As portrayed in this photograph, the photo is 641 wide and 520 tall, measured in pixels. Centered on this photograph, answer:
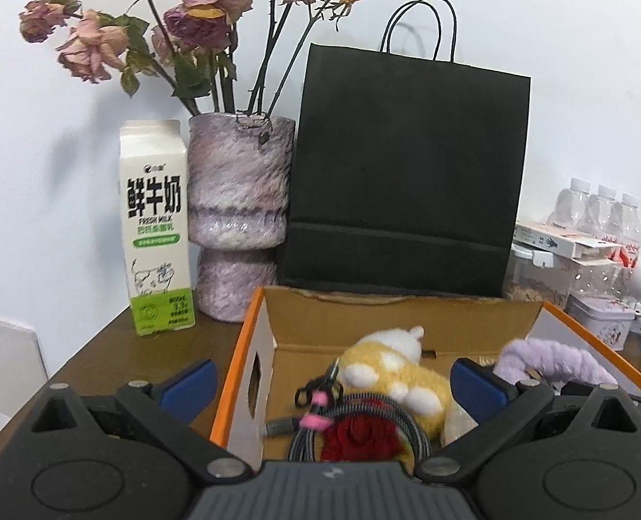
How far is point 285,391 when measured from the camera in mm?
310

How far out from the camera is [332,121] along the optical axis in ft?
1.207

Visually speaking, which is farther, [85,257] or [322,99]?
[85,257]

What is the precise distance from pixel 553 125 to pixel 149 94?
0.610 meters

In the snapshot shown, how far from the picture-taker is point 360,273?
407 mm

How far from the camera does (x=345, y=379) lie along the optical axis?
0.258 meters

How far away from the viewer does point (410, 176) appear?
0.377 meters

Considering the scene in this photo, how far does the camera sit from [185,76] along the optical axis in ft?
1.139

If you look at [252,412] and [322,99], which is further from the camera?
[322,99]

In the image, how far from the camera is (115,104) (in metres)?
0.470

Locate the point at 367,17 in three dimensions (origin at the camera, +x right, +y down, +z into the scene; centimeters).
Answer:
(6.1, -33.8, 42.3)

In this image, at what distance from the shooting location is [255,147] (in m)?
0.367

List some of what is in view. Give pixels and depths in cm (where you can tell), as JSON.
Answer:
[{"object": "yellow-white plush toy", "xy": [395, 371], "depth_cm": 25.8}, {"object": "black paper bag", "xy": [405, 176], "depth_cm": 37.8}, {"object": "coiled cable", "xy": [361, 415]}]

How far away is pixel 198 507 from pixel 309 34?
20.54 inches

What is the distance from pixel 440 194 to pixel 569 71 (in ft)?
1.132

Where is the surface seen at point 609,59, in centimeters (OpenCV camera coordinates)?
(48.0, -34.6, 39.8)

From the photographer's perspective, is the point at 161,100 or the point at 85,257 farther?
the point at 85,257

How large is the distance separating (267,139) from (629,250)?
1.862ft
